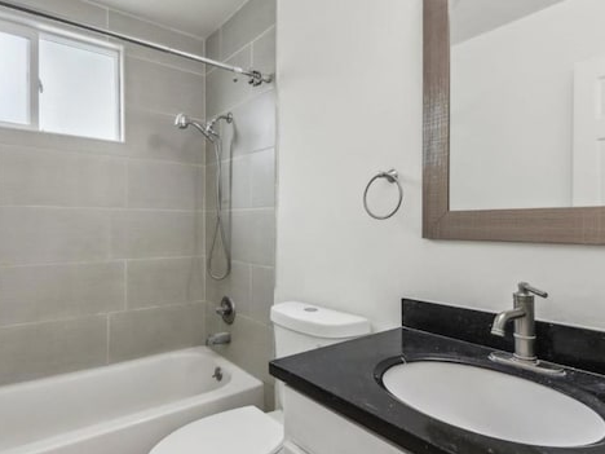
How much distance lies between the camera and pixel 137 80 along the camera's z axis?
223 centimetres

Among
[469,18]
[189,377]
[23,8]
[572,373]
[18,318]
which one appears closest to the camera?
[572,373]

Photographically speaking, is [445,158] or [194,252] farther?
[194,252]

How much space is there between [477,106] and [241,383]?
1.63m

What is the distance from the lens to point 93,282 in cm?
208

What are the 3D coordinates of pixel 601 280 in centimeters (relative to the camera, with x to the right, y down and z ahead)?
(69, 12, 91)

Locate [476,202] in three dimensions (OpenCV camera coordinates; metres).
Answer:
(0.50, -0.07, 1.13)

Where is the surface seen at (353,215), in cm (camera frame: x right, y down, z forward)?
(20, -4, 150)

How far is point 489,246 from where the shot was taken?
1104 mm

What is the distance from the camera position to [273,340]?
1927 millimetres

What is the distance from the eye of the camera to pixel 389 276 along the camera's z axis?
1356 mm

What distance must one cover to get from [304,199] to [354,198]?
31 cm

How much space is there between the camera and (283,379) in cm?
89

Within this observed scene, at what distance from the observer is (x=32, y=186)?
1.89m

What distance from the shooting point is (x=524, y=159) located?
1051 mm

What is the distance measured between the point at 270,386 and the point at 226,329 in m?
0.51

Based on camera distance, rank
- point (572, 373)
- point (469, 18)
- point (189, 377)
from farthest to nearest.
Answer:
point (189, 377) → point (469, 18) → point (572, 373)

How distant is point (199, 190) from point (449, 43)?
5.70 ft

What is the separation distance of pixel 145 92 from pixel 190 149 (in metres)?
0.42

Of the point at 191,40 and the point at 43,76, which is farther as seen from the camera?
the point at 191,40

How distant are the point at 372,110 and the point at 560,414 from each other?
3.46 feet

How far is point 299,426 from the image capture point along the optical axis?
34.3 inches

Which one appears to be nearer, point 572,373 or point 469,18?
point 572,373
